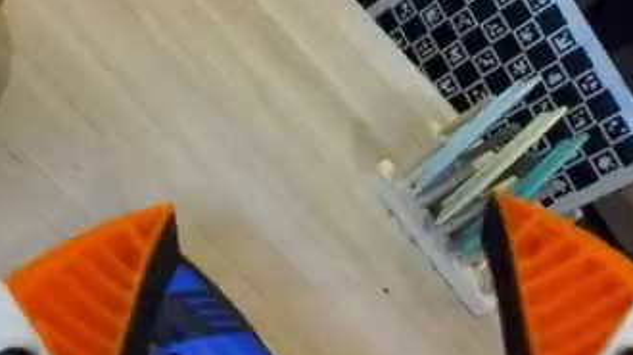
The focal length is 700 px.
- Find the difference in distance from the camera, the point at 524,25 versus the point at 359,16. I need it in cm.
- 88.7 cm.
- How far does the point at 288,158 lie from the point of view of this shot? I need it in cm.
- 46.6 cm.
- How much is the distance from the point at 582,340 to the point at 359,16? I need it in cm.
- 46.5 cm.
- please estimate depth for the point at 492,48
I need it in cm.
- 149.0 cm.
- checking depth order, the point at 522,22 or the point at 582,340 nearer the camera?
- The point at 582,340.
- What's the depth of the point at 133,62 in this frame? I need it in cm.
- 43.4 cm.
